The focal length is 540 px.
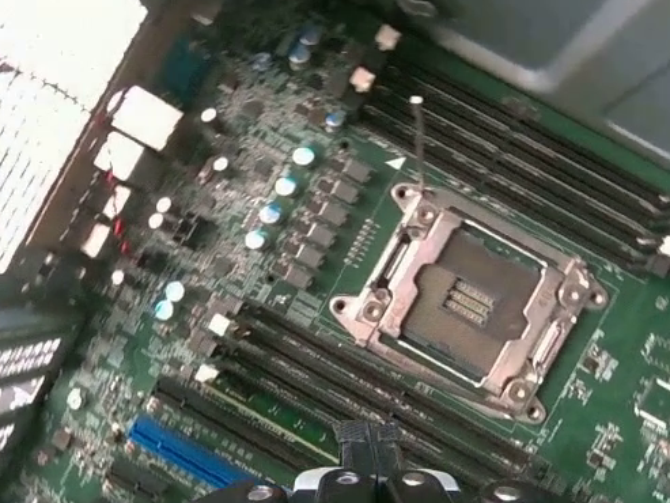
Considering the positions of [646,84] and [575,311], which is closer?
[646,84]

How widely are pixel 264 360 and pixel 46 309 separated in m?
0.09

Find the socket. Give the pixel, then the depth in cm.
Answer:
(472, 299), 22.8 cm

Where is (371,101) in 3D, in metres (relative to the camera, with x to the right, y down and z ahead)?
(0.016, -0.065, 0.232)

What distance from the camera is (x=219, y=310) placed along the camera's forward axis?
231 mm

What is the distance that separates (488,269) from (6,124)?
0.605 ft

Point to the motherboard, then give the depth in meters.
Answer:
(246, 203), 0.237 meters

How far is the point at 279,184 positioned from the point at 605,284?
5.76 inches

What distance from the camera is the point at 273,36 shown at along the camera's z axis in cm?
24.1

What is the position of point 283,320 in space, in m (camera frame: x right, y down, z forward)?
(-0.022, 0.029, 0.228)

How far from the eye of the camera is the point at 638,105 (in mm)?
202

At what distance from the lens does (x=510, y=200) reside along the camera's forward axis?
0.23m

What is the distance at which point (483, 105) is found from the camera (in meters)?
0.23

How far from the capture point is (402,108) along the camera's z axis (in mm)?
234

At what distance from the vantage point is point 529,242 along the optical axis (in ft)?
0.75

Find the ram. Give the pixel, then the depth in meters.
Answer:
[269,411], 0.229 meters

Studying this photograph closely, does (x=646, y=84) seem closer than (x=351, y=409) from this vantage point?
Yes

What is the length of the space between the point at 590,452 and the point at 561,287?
0.234 ft

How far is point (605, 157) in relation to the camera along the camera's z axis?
230 millimetres

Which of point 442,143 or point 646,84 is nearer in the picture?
point 646,84
